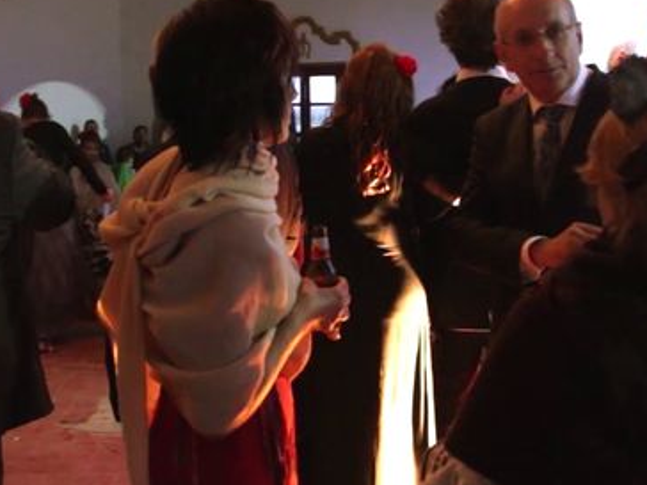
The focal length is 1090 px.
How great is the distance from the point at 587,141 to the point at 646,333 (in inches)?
39.4

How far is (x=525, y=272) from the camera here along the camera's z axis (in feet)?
7.43

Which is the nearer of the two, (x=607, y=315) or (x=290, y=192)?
(x=607, y=315)

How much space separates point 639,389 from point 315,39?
13.0 m

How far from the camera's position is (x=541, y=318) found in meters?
1.46

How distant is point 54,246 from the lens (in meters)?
6.17

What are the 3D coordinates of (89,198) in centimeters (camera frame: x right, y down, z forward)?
(-140, -27, 644)

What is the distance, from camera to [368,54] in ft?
9.23

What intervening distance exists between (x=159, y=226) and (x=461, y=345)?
1704 millimetres

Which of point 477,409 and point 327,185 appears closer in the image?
point 477,409

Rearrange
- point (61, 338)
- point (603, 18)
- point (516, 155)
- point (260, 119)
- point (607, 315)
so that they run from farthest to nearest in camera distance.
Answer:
point (603, 18)
point (61, 338)
point (516, 155)
point (260, 119)
point (607, 315)

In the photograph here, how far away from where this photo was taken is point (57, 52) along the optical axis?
506 inches

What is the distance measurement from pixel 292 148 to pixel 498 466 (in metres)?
1.46

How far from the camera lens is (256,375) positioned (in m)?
1.72

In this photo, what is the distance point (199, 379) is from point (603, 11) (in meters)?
12.0

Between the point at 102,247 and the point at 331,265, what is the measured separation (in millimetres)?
601

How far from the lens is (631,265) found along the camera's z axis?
4.59 feet

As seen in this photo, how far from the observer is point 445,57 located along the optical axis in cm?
1365

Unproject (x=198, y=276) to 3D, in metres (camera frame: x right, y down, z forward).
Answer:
(-0.19, 0.05, 1.67)

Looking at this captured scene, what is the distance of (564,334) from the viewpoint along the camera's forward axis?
143 centimetres

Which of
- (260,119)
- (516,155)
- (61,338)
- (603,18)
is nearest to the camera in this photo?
(260,119)

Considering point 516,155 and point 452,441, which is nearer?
point 452,441

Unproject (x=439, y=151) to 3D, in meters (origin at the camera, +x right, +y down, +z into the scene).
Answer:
(0.31, -0.24, 2.89)
